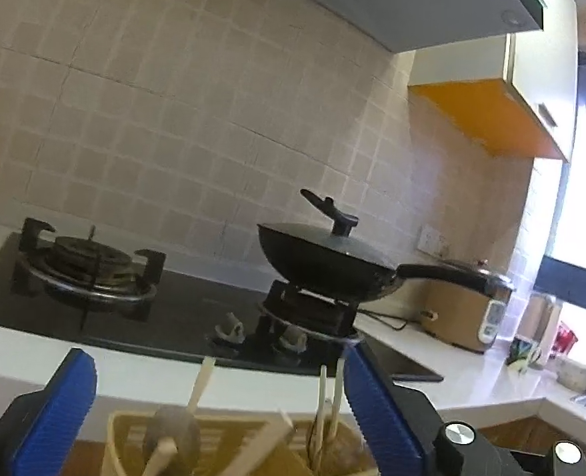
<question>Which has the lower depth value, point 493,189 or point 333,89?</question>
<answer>Point 333,89, it seems.</answer>
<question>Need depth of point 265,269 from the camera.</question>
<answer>Estimated at 1029 millimetres.</answer>
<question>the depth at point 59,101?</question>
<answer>It's roughly 708 millimetres from the lens.</answer>
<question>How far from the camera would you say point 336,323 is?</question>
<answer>Maybe 736 millimetres.</answer>
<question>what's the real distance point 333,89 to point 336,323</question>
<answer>~627 millimetres</answer>
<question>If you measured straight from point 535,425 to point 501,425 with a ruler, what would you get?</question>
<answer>Looks like 181 millimetres.</answer>
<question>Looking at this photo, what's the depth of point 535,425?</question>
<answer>Close to 793 millimetres.</answer>
